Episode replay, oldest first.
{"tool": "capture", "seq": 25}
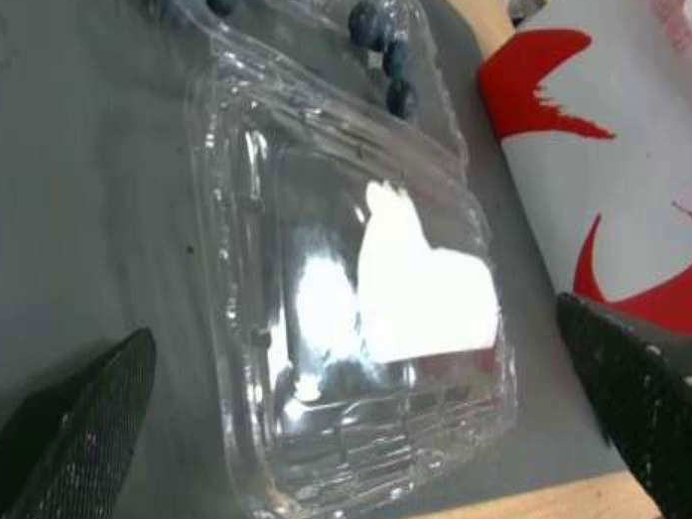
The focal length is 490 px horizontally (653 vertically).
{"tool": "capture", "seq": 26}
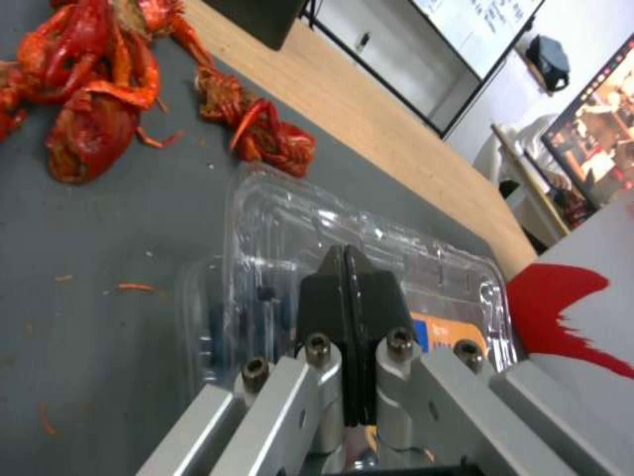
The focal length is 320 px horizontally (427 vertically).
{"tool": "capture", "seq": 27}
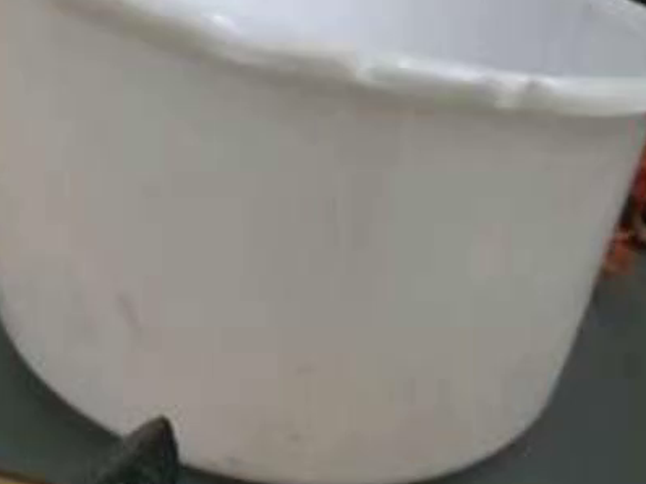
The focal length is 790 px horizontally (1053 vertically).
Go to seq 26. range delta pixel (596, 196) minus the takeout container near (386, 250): 100.8cm.
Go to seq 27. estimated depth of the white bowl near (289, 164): 16.2cm.
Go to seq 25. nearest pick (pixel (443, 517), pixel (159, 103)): Pixel (159, 103).
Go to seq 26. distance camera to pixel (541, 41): 249.2cm.
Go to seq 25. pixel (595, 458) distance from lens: 33.7cm.
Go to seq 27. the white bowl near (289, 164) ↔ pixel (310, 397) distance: 4.9cm.
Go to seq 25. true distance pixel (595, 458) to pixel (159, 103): 32.5cm.
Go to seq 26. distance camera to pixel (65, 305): 12.1cm.
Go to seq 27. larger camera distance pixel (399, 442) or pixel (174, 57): Pixel (399, 442).
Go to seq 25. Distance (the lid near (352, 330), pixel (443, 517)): 6.6cm.
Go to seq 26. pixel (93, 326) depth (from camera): 12.3cm.
